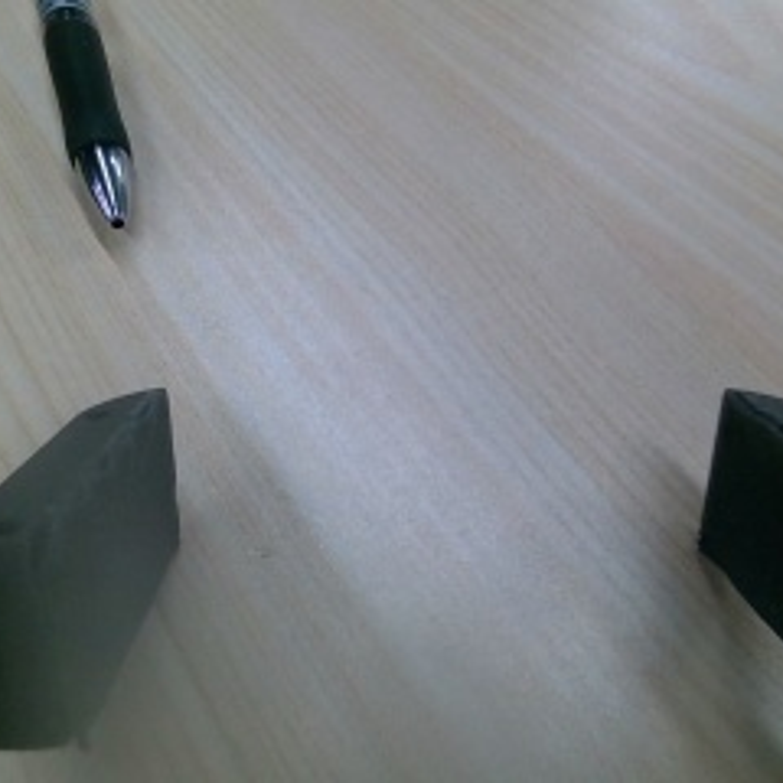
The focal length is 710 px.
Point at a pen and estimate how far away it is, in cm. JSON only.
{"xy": [92, 125], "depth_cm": 13.4}
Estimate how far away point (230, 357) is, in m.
0.12
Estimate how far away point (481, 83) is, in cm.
15.2
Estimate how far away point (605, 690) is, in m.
0.09
